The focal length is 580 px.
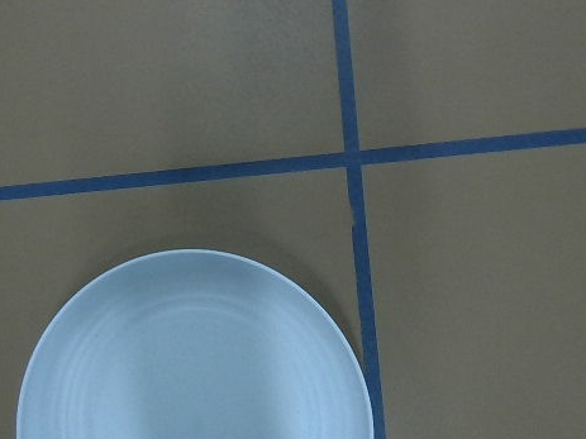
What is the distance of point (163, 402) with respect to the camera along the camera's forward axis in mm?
394

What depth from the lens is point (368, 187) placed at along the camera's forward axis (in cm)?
40.6

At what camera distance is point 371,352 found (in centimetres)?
39.6

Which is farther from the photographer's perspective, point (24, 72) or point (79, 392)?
point (24, 72)

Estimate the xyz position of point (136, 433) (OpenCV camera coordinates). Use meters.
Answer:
(-0.108, 0.148, 0.392)

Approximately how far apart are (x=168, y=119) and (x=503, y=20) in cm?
23.9

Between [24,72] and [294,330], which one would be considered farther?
[24,72]

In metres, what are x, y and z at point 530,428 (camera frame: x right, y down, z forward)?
(0.154, 0.135, 0.386)

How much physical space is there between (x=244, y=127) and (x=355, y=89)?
3.17 inches

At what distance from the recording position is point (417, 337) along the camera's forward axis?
0.395 metres

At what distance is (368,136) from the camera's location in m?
0.409

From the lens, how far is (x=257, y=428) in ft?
1.282

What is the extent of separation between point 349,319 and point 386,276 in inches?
1.51

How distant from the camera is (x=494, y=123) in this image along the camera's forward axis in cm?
40.7

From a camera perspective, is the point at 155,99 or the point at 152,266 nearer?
the point at 152,266

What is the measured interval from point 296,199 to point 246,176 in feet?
0.128

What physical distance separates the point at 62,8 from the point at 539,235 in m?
0.373

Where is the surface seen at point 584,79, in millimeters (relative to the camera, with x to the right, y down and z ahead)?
(193, -93, 407)

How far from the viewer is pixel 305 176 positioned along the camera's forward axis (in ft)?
1.340

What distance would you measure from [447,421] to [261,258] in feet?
0.536

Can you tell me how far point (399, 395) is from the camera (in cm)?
39.2
